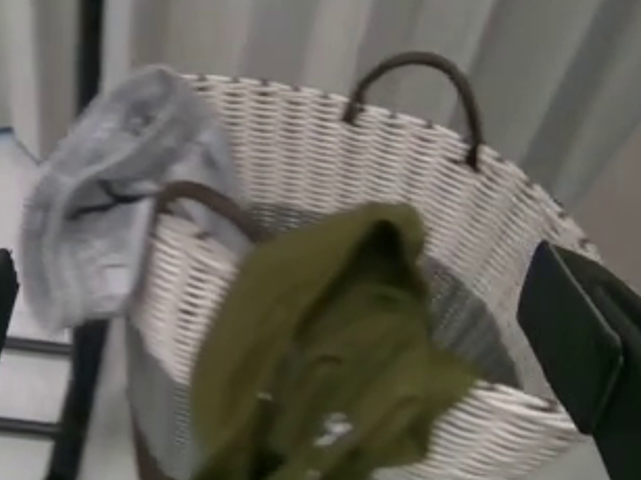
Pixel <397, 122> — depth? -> 27.8 inches.
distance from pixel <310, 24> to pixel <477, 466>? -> 39.1 inches.
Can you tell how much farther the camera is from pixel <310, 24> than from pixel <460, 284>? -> 22.1 inches.
